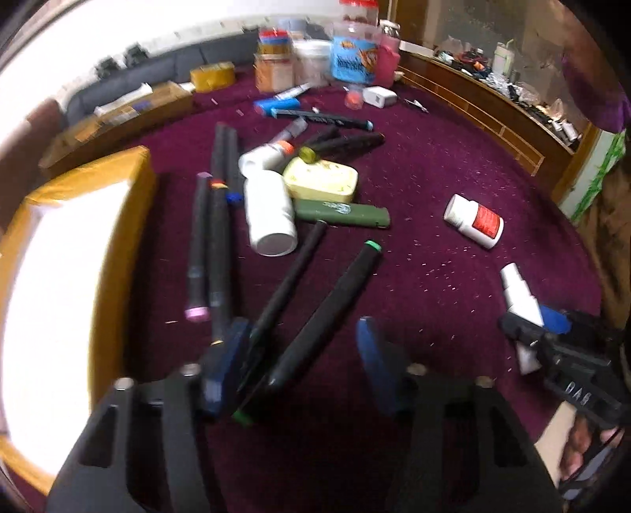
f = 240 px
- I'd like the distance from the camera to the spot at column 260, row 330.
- around 14.1 cm
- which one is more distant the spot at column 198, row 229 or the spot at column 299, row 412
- the spot at column 198, row 229
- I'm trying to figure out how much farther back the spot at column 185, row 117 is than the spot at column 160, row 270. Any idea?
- around 16.6 cm
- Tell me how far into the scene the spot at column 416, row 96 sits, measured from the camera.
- around 42.9 cm
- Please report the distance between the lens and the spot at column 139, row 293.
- around 15.3 cm
